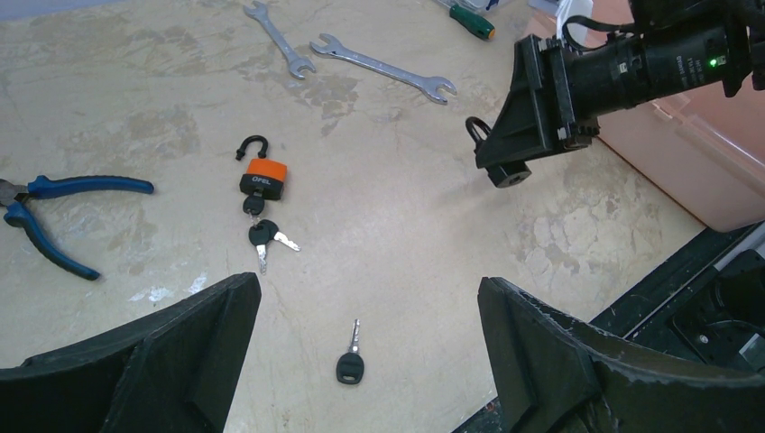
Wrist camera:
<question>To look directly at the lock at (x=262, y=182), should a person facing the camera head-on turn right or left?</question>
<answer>Right</answer>
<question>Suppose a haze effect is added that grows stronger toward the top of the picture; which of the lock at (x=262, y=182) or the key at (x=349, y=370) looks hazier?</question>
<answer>The lock</answer>
